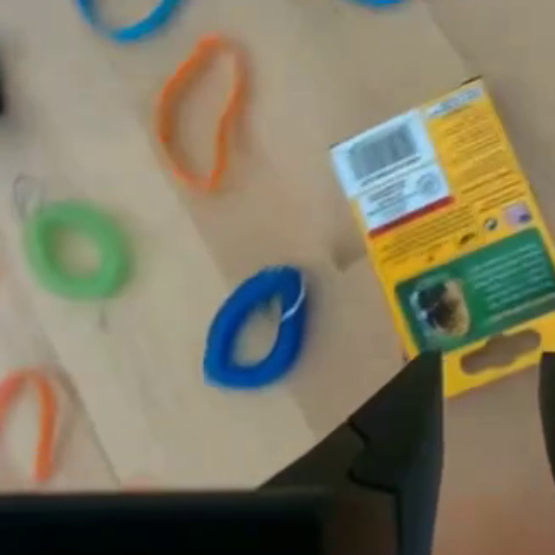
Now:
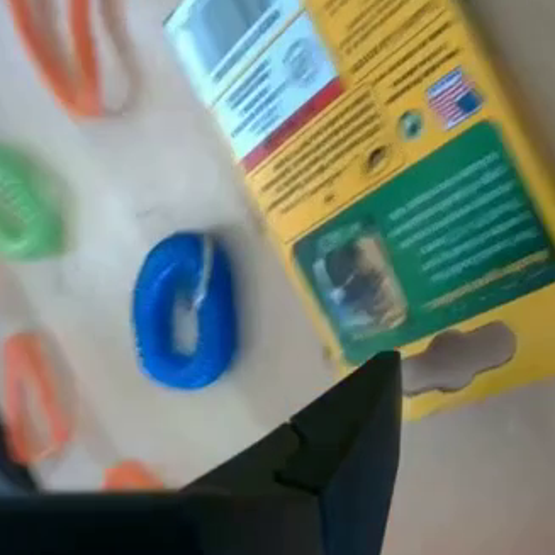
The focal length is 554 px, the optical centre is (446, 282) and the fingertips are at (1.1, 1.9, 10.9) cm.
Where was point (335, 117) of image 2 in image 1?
[444, 215]
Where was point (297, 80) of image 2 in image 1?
[423, 193]
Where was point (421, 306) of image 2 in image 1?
[481, 321]
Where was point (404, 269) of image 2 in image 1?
[474, 300]
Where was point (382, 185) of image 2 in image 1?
[468, 254]
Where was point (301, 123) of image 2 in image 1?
[419, 215]
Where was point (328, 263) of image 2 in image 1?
[421, 295]
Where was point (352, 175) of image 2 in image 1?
[449, 247]
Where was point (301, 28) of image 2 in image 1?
[432, 168]
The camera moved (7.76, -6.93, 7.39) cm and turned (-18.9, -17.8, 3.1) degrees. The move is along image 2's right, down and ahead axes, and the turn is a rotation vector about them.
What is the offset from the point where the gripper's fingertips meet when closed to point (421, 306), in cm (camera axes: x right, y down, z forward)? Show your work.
In image 1: (481, 321)
Lens distortion: small
Without the rotation = (481, 321) rotated by (18.9, 17.8, -3.1) degrees = (666, 122)
Disparity in x = 666 − 421 = 245 px
Pixels from centre = 666 − 446 = 220 px
Depth = (focal length × move right − pixels from centre × move ahead) / disparity = (554 × 7.76 − 220 × 7.39) / 245 = (4299.04 − 1625.8) / 245 = 2673.24 / 245 = 10.9 cm
Right of the camera = (x − centre x) × depth / focal length = (421 − 446) × 10.9 / 554 = -0.5 cm
Down from the camera = (y − centre y) × depth / focal length = (306 − 282) × 10.9 / 554 = 0.5 cm
From the fingertips = (right, down, depth) − fingertips = (-0.5, 0.5, 10.9) − (1.1, 1.9, 10.9) = (-1.6, -1.4, 0.0) cm
Would closing now pinch that exact spot? maybe
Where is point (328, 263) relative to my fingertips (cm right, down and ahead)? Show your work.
In image 1: (421, 295)
Lens distortion: small
Without the rotation = (421, 295) rotated by (18.9, 17.8, -3.1) degrees = (597, 99)
Disparity in x = 597 − 328 = 269 px
Pixels from centre = 597 − 446 = 151 px
Depth = (focal length × move right − pixels from centre × move ahead) / disparity = (554 × 7.76 − 151 × 7.39) / 269 = (4299.04 − 1115.89) / 269 = 3183.15 / 269 = 11.8 cm
Right of the camera = (x − centre x) × depth / focal length = (328 − 446) × 11.8 / 554 = -2.5 cm
Down from the camera = (y − centre y) × depth / focal length = (263 − 282) × 11.8 / 554 = -0.4 cm
From the fingertips = (right, down, depth) − fingertips = (-2.5, -0.4, 11.8) − (1.1, 1.9, 10.9) = (-3.6, -2.3, 0.9) cm
Would closing now pinch that exact spot? no
